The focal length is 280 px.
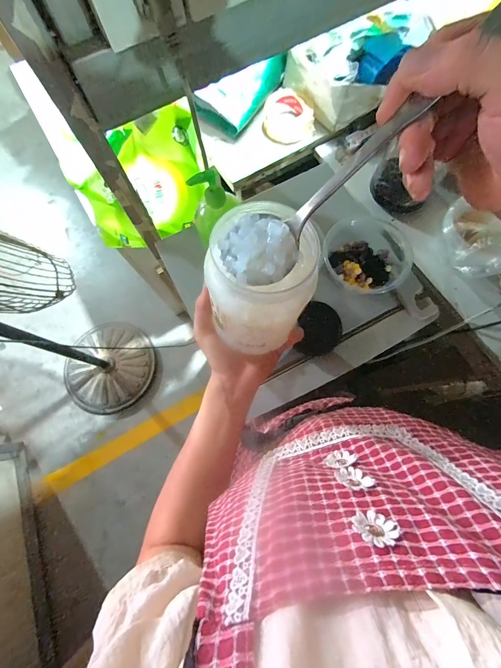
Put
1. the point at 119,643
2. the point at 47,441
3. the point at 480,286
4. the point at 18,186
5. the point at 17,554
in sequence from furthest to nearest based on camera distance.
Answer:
the point at 18,186 → the point at 47,441 → the point at 17,554 → the point at 480,286 → the point at 119,643

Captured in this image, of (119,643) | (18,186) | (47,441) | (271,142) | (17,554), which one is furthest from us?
(18,186)

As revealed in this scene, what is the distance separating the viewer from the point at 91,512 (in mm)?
1227

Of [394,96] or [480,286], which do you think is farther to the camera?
[480,286]

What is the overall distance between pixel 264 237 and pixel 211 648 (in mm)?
252

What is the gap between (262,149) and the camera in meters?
0.674

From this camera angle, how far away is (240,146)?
2.232 feet

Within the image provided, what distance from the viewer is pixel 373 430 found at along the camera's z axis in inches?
11.03

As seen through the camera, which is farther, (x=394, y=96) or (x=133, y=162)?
(x=133, y=162)

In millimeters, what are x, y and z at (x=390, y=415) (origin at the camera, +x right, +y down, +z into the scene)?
(154, 90, 310)

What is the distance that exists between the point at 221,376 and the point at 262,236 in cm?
17.1

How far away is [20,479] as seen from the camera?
1.140 m

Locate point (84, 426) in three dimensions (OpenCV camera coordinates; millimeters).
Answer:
(-759, 421, 1296)

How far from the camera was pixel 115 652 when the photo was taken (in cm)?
15.0

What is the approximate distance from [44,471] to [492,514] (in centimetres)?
159.3

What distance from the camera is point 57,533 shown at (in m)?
1.149

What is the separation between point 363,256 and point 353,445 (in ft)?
1.107

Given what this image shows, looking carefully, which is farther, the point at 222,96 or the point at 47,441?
the point at 47,441

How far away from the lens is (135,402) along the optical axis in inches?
50.75

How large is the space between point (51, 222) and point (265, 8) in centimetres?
162.2

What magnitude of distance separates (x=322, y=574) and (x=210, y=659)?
0.231 feet

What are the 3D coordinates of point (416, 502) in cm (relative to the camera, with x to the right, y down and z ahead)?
(11.7, 11.8, 19.9)

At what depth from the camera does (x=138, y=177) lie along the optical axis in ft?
1.842
